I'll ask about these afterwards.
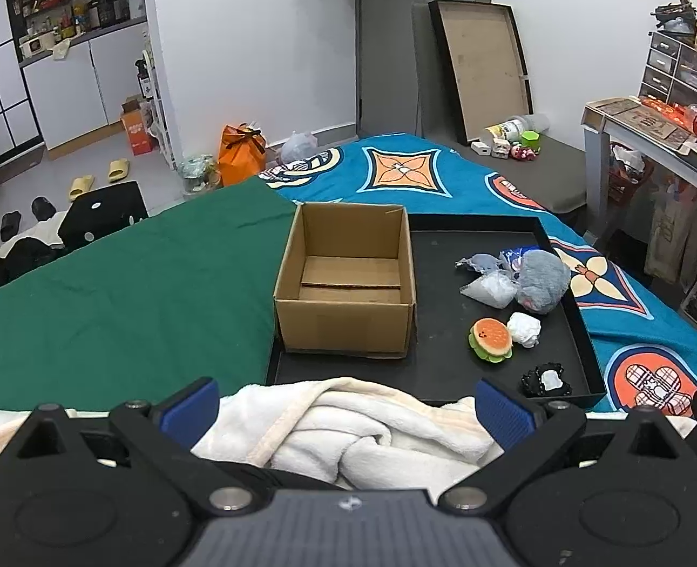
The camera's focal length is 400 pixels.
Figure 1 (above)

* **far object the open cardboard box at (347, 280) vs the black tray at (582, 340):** open cardboard box
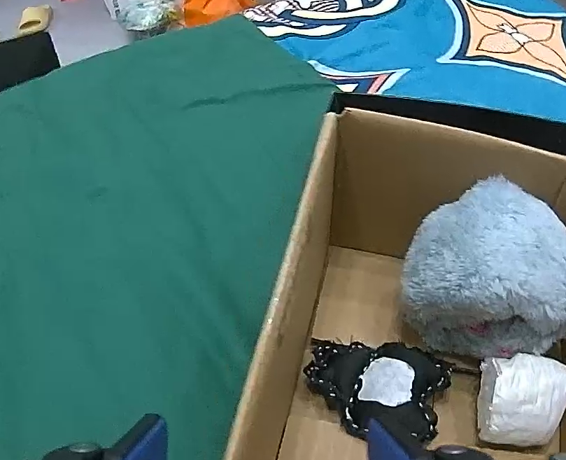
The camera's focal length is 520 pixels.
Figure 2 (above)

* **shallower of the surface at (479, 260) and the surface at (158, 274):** surface at (479, 260)
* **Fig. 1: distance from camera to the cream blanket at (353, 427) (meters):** 0.342
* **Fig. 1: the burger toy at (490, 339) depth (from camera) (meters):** 0.456
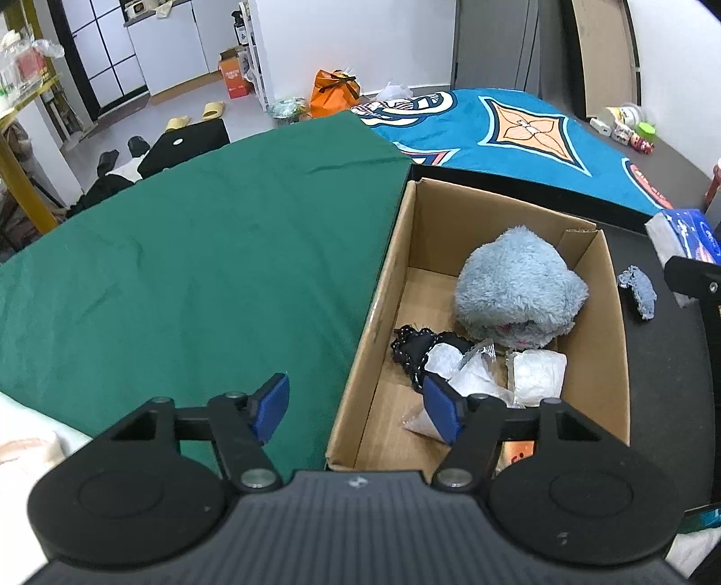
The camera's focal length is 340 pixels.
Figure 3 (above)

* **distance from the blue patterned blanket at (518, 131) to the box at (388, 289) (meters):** 0.449
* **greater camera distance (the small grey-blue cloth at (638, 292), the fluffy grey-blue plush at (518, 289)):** small grey-blue cloth
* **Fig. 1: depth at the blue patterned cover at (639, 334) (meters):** 0.474
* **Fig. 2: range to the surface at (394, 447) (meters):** 0.109
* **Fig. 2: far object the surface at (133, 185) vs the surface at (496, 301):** surface at (133, 185)
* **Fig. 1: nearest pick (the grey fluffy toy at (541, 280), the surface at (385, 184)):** grey fluffy toy at (541, 280)
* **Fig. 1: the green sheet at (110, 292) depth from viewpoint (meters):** 0.581
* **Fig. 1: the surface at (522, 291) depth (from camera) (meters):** 0.491
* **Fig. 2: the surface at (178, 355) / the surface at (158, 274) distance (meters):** 0.060
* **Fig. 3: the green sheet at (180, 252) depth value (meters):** 0.353
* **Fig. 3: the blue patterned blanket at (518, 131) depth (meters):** 0.445
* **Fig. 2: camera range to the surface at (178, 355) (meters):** 0.276
